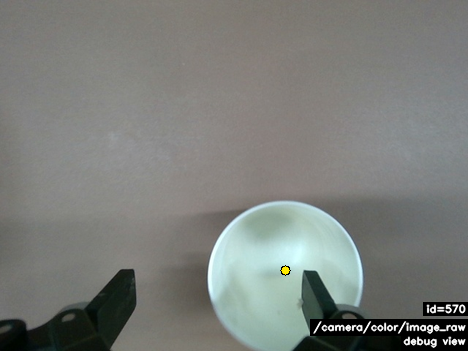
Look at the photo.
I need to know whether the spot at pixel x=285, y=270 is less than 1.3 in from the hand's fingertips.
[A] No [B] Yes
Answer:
[A] No
